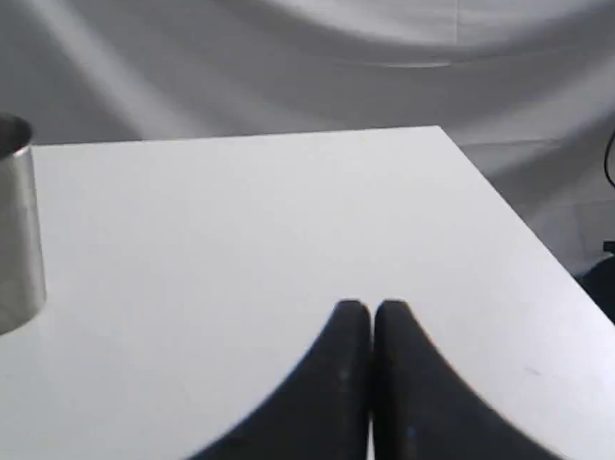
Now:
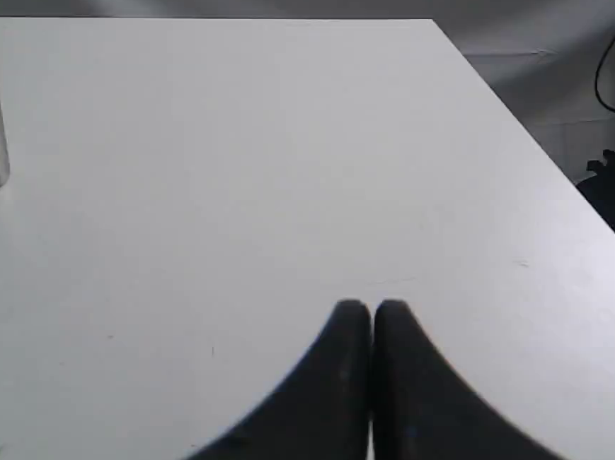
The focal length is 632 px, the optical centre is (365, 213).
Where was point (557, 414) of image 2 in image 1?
out of view
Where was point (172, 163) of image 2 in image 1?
[195, 283]
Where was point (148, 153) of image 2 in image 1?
[173, 274]
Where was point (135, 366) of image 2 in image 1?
out of view
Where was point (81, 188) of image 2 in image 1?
[111, 312]
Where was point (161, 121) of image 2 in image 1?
[185, 241]
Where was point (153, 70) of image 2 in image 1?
[178, 190]
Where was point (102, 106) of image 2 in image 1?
[131, 228]
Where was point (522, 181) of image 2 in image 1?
[528, 286]
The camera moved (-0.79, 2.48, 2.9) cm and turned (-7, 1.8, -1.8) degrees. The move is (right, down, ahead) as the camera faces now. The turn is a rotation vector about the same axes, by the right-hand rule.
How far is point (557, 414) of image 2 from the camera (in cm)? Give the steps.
In image 1: out of view, so can't triangulate
Depth ~ 32.0 cm
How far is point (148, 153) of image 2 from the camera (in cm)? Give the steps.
In image 1: (173, 274)
Lens distortion: small
Without the rotation = (173, 274) rotated by (7, -1.8, 1.8) degrees = (151, 190)
Shift in y = 190 - 153 = 37 px
Pixels from centre = 190 - 213 = -23 px
Depth = (focal length * move down - pixels from centre * move ahead) / shift = (632 * 2.48 - (-23) * 2.9) / 37 = (1567.36 - (-66.7)) / 37 = 1634.06 / 37 = 44.2 cm
